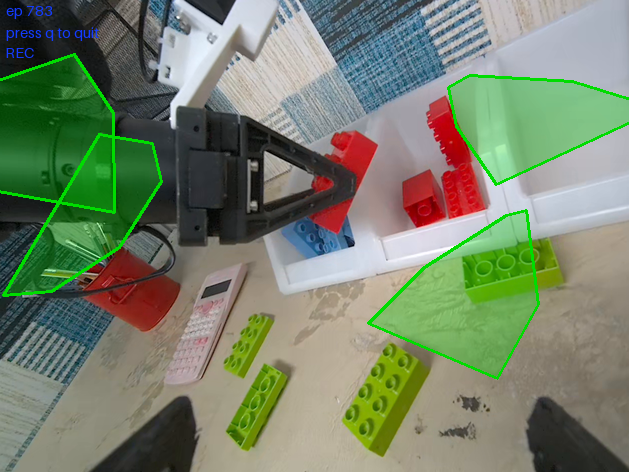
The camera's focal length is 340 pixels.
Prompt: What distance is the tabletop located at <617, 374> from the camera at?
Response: 190 millimetres

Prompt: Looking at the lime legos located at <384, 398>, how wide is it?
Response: 36 millimetres

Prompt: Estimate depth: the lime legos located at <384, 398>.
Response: 237 millimetres

